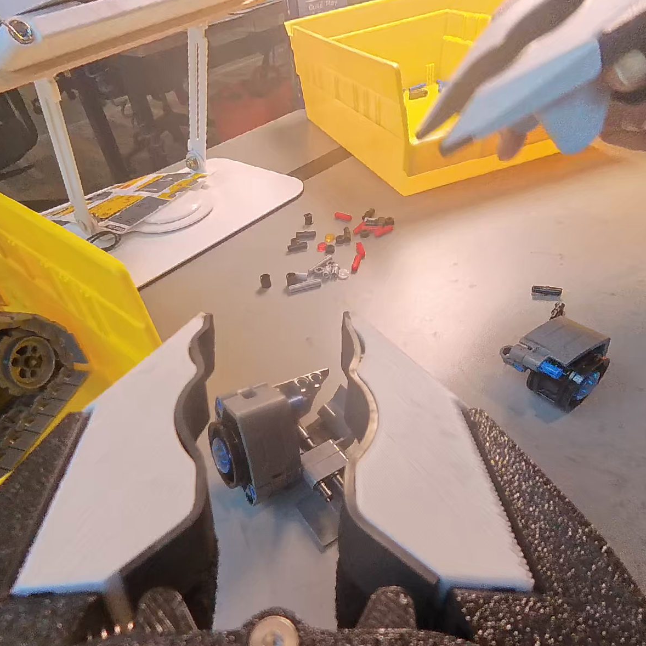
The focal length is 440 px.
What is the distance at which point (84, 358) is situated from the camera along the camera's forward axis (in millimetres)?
263

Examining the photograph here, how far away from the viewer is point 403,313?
0.956 feet

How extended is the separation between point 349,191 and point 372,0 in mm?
302

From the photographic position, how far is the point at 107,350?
23.3cm

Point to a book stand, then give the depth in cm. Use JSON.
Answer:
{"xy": [216, 191], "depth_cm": 45.6}

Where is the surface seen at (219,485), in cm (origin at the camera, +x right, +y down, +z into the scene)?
(-5.1, 8.0, 20.5)

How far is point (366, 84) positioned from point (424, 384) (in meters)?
0.356

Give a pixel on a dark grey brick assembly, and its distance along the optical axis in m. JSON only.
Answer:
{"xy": [261, 442], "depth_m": 0.179}

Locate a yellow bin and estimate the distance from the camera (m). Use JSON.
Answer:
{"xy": [45, 237], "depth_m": 0.213}

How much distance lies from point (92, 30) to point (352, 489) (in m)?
0.318

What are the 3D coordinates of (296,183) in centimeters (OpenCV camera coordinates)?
(-2.8, -13.2, 44.8)

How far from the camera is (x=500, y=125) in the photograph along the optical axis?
214 millimetres

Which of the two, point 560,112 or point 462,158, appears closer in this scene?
point 560,112

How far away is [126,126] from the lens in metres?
2.208

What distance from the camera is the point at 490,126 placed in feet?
0.702

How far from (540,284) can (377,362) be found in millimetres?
228

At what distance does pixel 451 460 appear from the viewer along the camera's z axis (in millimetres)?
82

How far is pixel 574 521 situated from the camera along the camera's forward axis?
0.236ft
